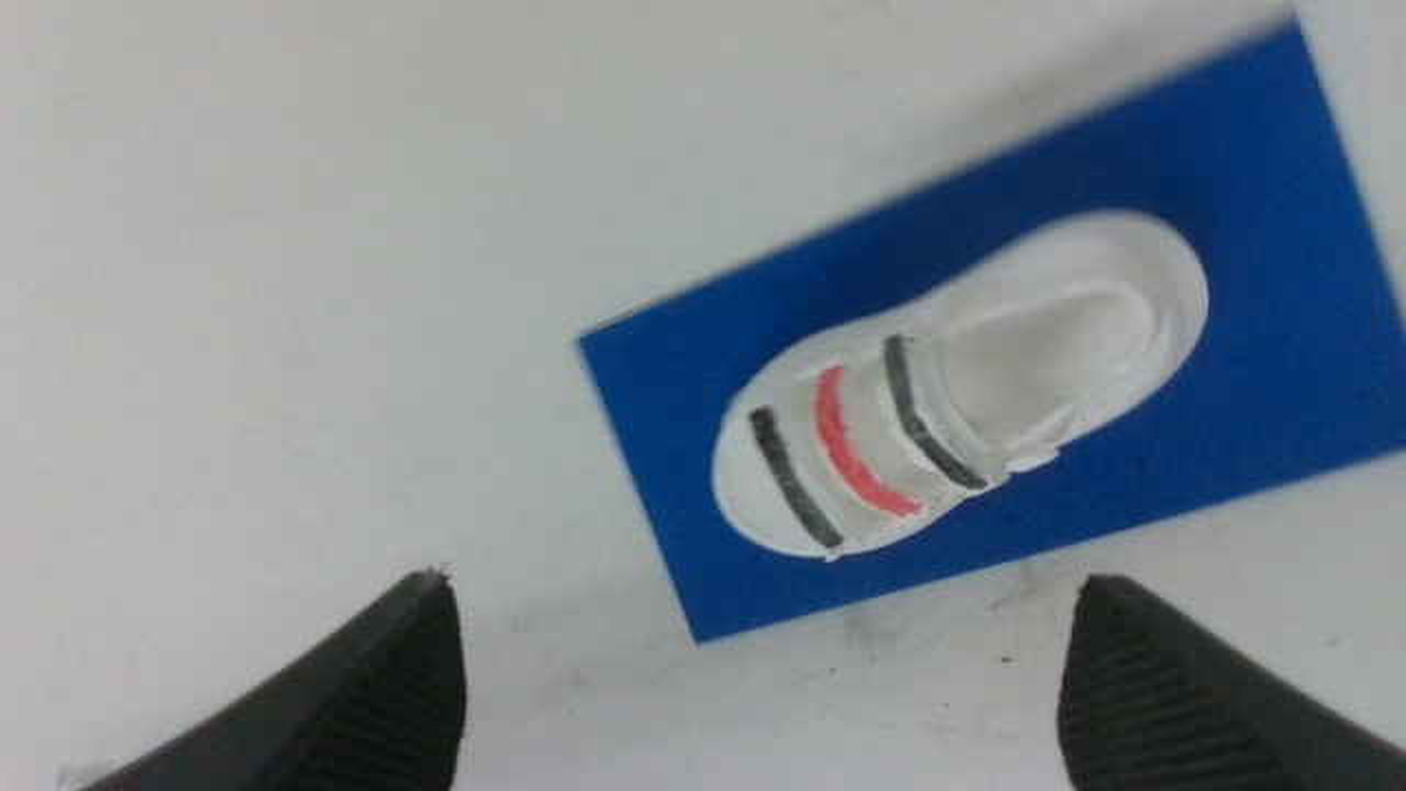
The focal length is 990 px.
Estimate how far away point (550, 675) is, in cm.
33.6
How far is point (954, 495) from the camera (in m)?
0.242
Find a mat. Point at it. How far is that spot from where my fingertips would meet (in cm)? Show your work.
Where the fingertips would meet: pixel (758, 658), depth ≈ 11.9 cm
Mat: pixel (1231, 264), depth ≈ 25.2 cm
Forward = object depth - fingertip depth = 25.2 - 11.9 = 13.3 cm
Right of the fingertips ≈ 12.6 cm
Down from the fingertips ≈ -6.4 cm
Distance = √(forward² + right² + down²) = √(13.3² + 12.6² + (-6.4)²) = 19.4 cm
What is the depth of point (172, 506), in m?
0.382
